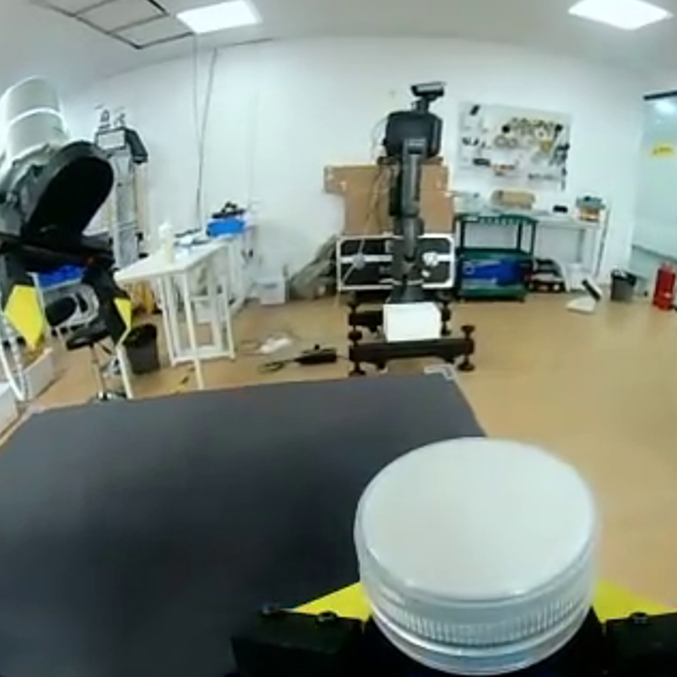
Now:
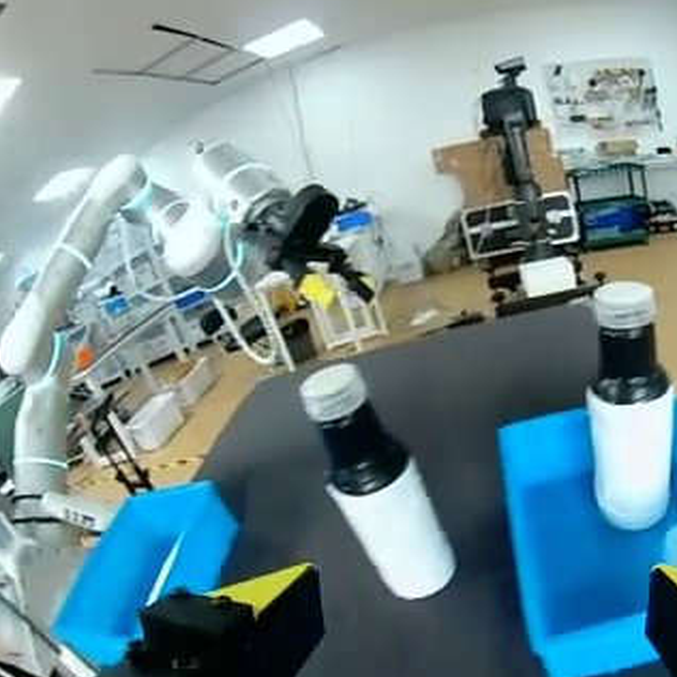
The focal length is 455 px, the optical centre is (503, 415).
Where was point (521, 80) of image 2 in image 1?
[435, 106]
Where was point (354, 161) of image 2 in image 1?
[247, 164]
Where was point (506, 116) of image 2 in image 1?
[408, 141]
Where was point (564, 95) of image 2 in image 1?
[474, 136]
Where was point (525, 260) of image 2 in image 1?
[392, 300]
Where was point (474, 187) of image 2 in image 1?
[356, 213]
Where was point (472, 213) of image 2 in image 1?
[348, 241]
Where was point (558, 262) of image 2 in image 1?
[425, 307]
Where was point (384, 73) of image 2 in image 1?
[302, 76]
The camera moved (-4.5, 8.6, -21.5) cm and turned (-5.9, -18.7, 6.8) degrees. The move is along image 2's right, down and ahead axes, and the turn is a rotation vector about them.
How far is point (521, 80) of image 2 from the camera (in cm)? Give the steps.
Match in image 1: (435, 106)
Lens distortion: too large to triangulate
Estimated depth ~ 338.5 cm
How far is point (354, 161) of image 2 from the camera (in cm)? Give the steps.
Match in image 1: (247, 164)
Lens distortion: too large to triangulate
Estimated depth ~ 360.9 cm
